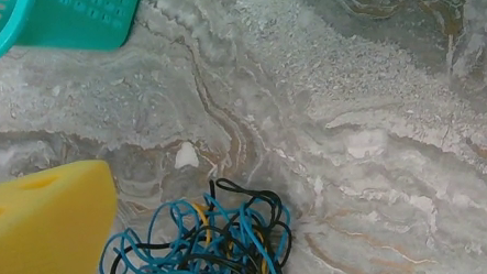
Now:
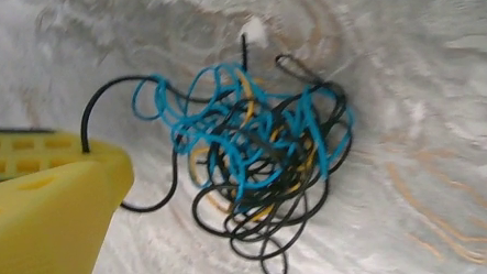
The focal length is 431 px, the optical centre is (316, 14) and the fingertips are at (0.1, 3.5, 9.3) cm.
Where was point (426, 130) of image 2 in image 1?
[326, 197]
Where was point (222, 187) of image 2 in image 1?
out of view
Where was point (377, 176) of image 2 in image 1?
[300, 248]
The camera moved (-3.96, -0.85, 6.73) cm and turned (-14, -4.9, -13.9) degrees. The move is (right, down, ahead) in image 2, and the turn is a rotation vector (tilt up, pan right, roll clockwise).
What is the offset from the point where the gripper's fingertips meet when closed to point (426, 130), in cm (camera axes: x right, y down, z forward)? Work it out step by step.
Same point in image 1: (326, 197)
Lens distortion: small
Without the rotation = (326, 197) rotated by (14, 4.9, 13.9) degrees = (332, 85)
Disparity in x = 332 - 426 = -94 px
Pixels from centre = 332 - 316 = 16 px
Depth = (focal length × move right - pixels from centre × move ahead) / disparity = (431 × (-3.96) - 16 × 6.73) / (-94) = (-1706.76 - 107.68) / (-94) = -1814.44 / (-94) = 19.3 cm
Right of the camera = (x - centre x) × depth / focal length = (426 - 316) × 19.3 / 431 = 4.9 cm
Down from the camera = (y - centre y) × depth / focal length = (130 - 14) × 19.3 / 431 = 5.2 cm
From the fingertips = (right, down, depth) - fingertips = (4.9, 5.2, 19.3) - (0.1, 3.5, 9.3) = (4.8, 1.7, 10.0) cm
Is that point where the fingertips would close? no
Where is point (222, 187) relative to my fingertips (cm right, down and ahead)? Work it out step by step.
Same point in image 1: out of view, so can't triangulate
Depth by eye ≈ 21.4 cm
Right of the camera = (x - centre x) × depth / focal length = (222 - 316) × 21.4 / 431 = -4.7 cm
Down from the camera = (y - centre y) × depth / focal length = (187 - 14) × 21.4 / 431 = 8.6 cm
From the fingertips = (right, down, depth) - fingertips = (-4.7, 8.6, 21.4) - (0.1, 3.5, 9.3) = (-4.8, 5.1, 12.1) cm
Is that point where the fingertips would close? no
